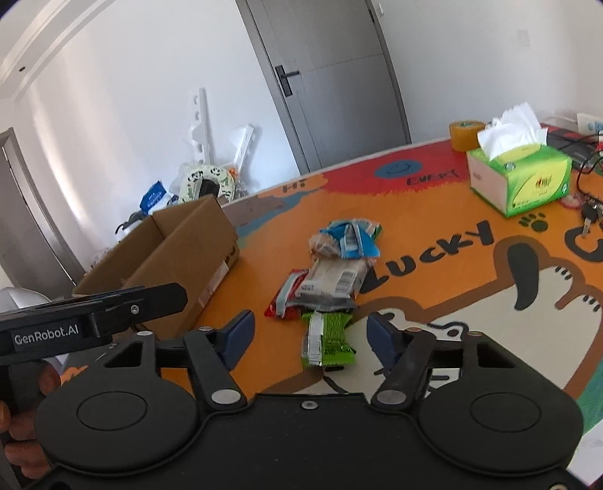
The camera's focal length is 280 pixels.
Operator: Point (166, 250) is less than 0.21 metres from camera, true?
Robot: No
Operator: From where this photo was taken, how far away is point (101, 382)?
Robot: 0.051 metres
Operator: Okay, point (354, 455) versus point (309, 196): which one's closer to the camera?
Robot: Point (354, 455)
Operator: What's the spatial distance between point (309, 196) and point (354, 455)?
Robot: 0.492 metres
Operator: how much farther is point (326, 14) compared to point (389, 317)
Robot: 1.161 metres
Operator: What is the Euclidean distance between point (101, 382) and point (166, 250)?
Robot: 0.248 metres
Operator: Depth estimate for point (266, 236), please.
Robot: 0.435 metres
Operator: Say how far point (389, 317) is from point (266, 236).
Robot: 0.257 metres
